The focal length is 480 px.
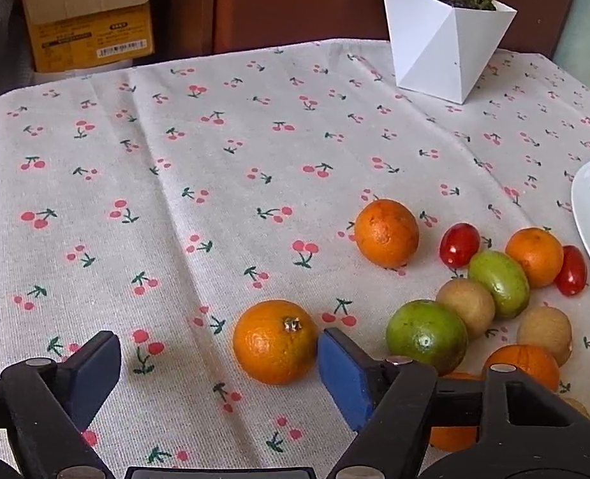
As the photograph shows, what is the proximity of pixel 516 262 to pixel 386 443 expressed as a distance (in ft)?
0.543

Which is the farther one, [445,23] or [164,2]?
[164,2]

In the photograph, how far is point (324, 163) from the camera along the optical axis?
27.7 centimetres

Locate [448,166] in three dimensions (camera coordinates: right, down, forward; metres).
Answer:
(0.099, -0.046, 0.294)

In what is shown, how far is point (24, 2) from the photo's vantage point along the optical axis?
0.353 meters

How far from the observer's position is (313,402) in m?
0.170

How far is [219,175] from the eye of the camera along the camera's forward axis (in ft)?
0.829

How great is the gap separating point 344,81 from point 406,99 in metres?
0.051

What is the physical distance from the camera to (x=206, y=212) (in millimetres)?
231

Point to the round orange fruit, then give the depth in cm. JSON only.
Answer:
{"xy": [273, 343], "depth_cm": 16.0}

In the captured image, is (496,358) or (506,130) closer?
(496,358)

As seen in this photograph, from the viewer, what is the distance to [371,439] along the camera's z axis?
0.074m

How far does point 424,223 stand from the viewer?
25.5 cm

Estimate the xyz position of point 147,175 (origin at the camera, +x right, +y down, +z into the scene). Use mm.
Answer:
(-78, -34, 243)

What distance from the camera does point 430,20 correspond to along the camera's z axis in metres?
0.317

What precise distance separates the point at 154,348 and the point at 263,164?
0.131 metres

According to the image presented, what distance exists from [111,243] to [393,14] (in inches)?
11.19

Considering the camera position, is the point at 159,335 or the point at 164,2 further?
the point at 164,2
